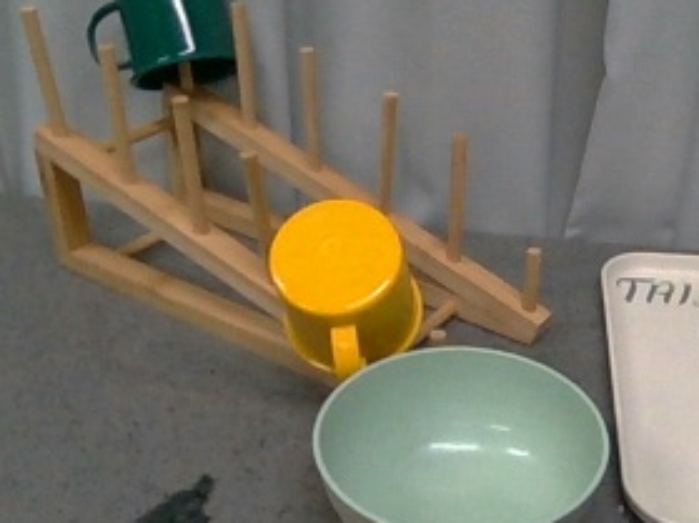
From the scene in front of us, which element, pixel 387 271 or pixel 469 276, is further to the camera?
pixel 469 276

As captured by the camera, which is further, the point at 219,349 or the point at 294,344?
the point at 219,349

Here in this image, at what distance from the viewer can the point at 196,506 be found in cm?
9.9

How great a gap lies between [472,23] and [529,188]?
0.418 feet

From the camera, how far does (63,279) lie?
71.6cm

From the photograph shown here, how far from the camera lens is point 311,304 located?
0.508 m

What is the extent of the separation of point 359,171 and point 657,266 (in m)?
0.229

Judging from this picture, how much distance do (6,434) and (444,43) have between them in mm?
365

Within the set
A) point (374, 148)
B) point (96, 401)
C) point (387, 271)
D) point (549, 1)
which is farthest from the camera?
point (374, 148)

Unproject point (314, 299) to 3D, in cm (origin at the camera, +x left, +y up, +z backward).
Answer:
(1.6, -1.9, -50.8)

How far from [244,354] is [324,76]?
0.214m

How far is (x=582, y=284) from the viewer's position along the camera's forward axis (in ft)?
2.280

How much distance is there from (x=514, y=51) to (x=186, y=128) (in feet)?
0.760

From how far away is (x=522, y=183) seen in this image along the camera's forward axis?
2.385ft

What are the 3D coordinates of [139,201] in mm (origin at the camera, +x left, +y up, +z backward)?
(124, 35, -636)

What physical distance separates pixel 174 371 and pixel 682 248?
38.5 cm

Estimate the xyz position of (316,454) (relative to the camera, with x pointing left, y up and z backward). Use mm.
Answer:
(14, -85, -444)

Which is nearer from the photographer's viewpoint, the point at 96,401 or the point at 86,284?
the point at 96,401

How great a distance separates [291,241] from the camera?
1.729 ft

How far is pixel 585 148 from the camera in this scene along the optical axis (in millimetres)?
718

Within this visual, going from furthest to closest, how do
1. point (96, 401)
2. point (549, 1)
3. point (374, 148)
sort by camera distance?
point (374, 148)
point (549, 1)
point (96, 401)

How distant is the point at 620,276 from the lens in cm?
69.4

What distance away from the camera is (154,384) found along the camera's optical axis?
1.975 feet
